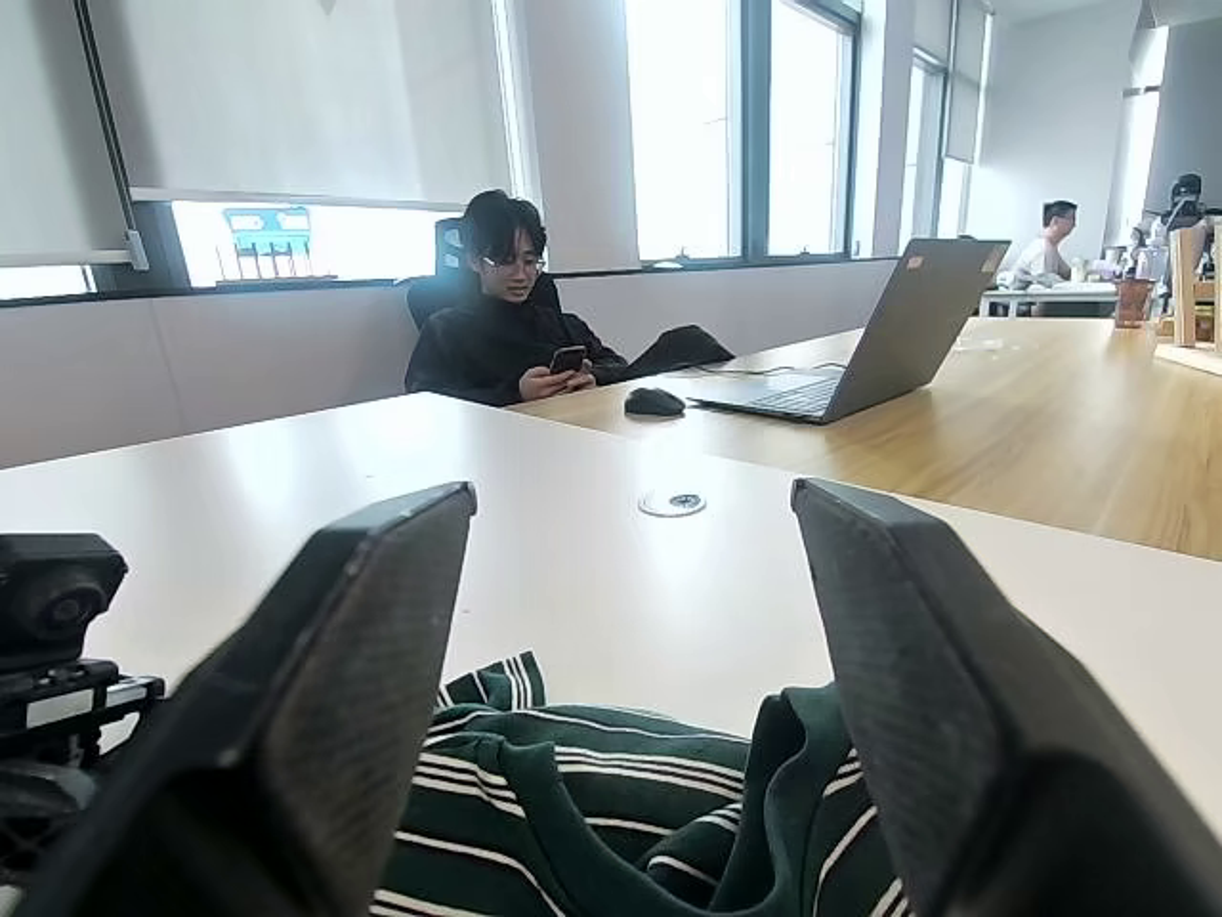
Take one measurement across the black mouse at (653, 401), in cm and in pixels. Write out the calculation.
Physical size ≈ 8.9 cm
Endpoints: (627, 399), (684, 405)
Size in the image = √((684 - 627)² + (405 - 399)²) = 57 px
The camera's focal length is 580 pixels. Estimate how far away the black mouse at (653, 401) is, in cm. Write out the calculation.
Distance from the camera = focal length × physical size / size in the image = 580 × 8.9 / 57 = 90.6 cm
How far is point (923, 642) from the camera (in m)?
0.063
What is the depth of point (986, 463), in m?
0.564
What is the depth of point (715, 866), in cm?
16.3
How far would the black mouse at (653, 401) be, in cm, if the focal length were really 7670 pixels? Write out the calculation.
Distance from the camera = focal length × physical size / size in the image = 7670 × 8.9 / 57 = 1197.6 cm
